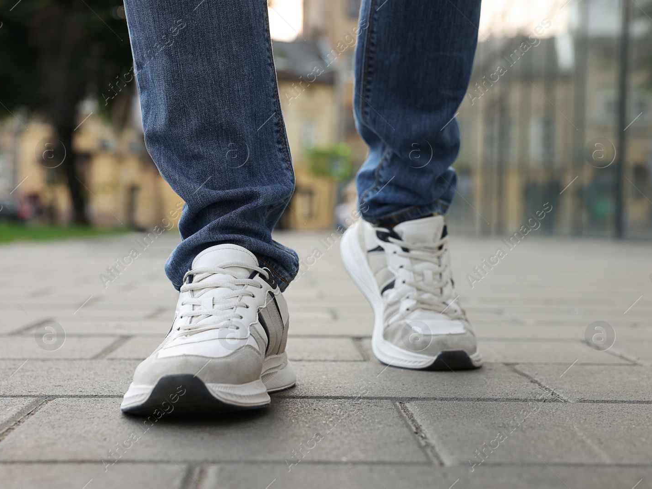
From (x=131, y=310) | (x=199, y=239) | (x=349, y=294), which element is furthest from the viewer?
(x=349, y=294)

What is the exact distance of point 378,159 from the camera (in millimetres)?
1497

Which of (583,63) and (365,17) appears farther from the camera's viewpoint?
(583,63)

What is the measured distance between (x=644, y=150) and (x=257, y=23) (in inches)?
328

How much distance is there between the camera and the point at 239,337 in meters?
1.00

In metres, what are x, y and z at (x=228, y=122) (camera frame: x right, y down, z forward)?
(-0.17, -0.21, 1.09)

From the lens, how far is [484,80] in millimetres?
13449

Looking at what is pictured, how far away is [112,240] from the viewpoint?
9379 millimetres

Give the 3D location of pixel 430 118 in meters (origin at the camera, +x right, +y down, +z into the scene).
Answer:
(0.23, -0.28, 1.41)

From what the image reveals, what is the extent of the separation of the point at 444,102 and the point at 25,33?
1534 centimetres

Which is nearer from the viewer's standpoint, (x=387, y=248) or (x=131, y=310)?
(x=387, y=248)

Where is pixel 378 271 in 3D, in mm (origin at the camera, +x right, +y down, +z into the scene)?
(121, 64, 1466)

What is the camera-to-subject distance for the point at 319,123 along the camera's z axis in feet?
96.7

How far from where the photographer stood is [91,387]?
1134 millimetres

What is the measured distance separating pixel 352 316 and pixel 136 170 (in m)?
29.1

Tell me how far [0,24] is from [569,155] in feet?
37.5

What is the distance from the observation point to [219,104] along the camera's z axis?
1.08 m

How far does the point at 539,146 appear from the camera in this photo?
442 inches

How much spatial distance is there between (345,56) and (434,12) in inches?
1116

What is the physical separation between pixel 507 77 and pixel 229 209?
41.4 ft

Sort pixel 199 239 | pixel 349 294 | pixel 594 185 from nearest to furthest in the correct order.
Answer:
1. pixel 199 239
2. pixel 349 294
3. pixel 594 185

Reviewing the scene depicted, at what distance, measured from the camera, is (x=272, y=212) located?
118 cm
